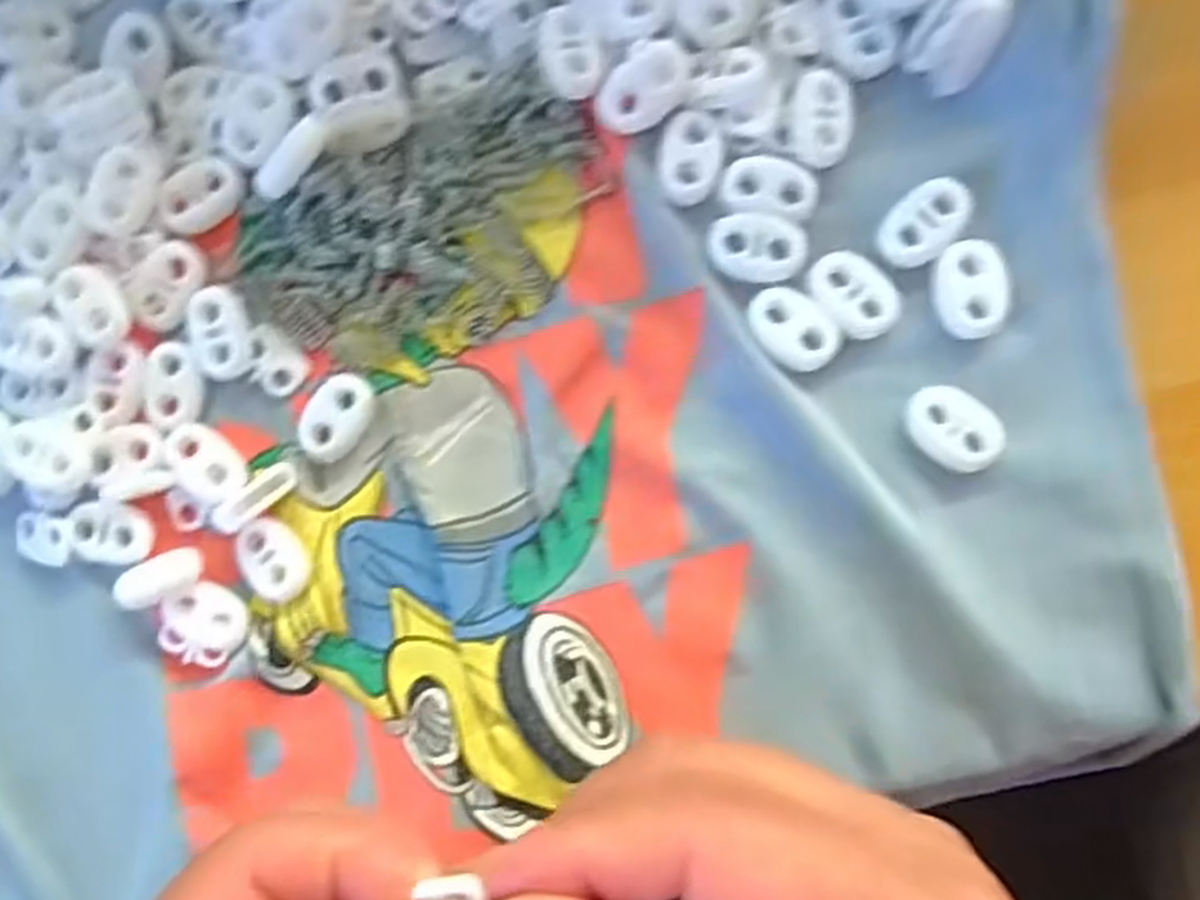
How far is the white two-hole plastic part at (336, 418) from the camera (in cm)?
23.6
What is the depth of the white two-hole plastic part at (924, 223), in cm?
22.3
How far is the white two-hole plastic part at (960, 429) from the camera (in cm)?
22.2
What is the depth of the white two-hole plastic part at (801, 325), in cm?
22.5
